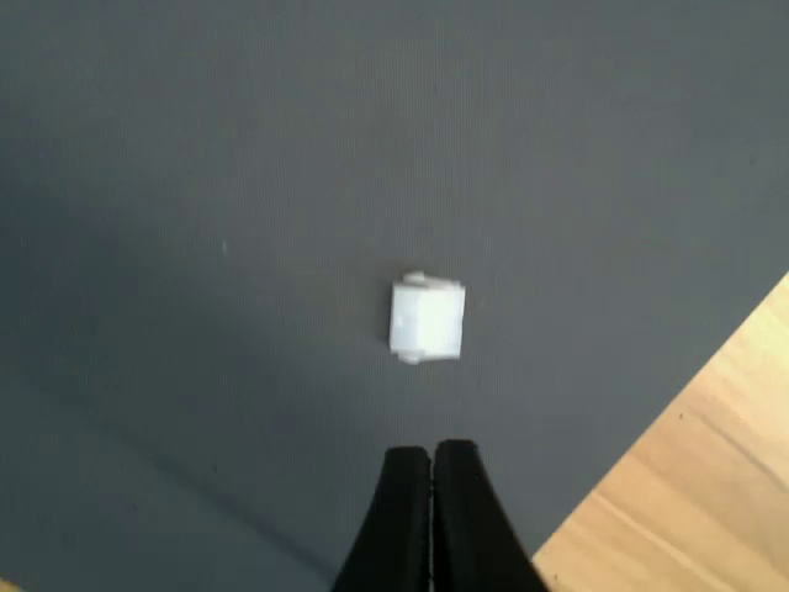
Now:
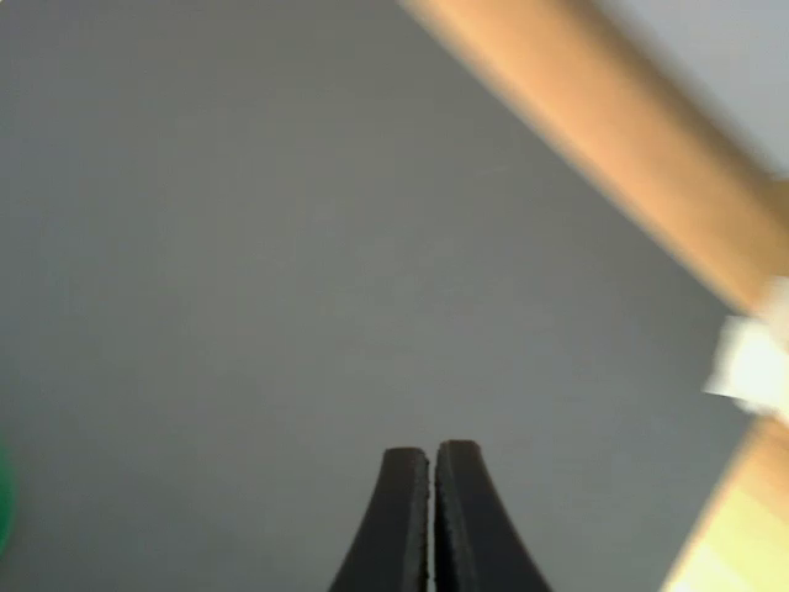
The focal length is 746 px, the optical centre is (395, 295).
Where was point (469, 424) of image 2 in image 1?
[430, 57]
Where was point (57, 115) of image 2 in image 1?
out of view
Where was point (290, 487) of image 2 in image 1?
[204, 137]
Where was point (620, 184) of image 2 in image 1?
out of view
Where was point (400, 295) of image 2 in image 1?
out of view
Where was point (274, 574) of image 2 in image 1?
[197, 239]
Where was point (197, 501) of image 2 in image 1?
[91, 151]
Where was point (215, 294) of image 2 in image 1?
out of view
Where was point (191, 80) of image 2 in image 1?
out of view
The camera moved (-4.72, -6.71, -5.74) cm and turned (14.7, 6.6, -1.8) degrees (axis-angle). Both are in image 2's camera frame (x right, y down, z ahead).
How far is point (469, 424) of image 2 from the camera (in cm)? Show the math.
Same point in image 1: (430, 57)
Lens distortion: small
With the camera's turn undone = (430, 57) rotated by (-14.7, -6.6, 1.8) degrees = (348, 256)
Parallax in y = 256 - 424 = -168 px
Pixels from centre = 256 - 295 = -39 px
Depth = (focal length · move down - pixels from centre · move ahead) / parallax = (746 · (-6.71) - (-39) · (-5.74)) / (-168) = (-5005.66 - 223.86) / (-168) = -5229.52 / (-168) = 31.1 cm
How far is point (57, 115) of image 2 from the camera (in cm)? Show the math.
Same point in image 1: out of view, so can't triangulate
Depth ≈ 27.4 cm
